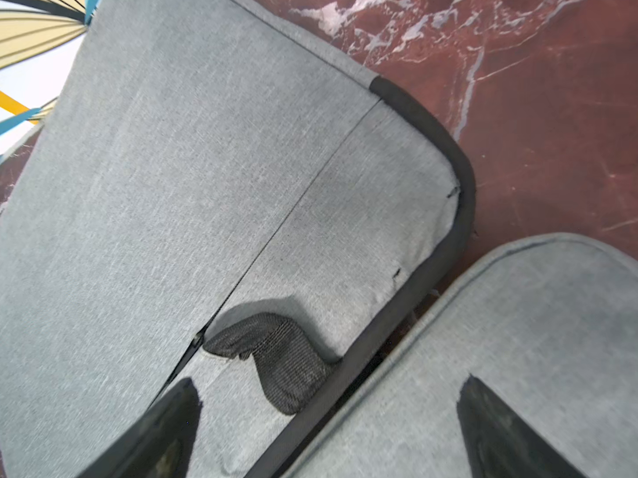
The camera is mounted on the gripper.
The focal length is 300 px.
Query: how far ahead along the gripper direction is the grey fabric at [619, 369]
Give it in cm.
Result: 1.0 centimeters
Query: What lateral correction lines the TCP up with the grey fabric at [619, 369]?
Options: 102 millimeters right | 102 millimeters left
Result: 102 millimeters right
